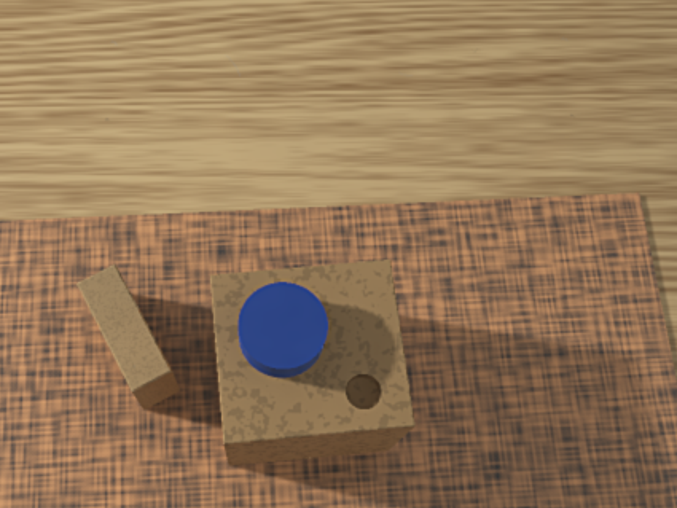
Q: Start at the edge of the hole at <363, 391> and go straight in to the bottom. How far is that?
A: about 0.007 meters
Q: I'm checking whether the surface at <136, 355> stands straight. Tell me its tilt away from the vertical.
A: about 90°
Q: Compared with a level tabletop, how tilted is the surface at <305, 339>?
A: about 0°
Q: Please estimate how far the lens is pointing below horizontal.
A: about 69°
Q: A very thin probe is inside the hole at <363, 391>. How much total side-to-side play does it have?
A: about 0.014 meters
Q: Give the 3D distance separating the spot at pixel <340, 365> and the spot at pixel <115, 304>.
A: about 0.103 meters
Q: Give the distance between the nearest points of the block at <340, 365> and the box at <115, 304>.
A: about 0.020 meters
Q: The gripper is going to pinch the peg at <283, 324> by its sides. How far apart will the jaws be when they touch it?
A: about 0.034 meters
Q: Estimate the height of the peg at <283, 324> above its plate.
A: about 0.016 meters
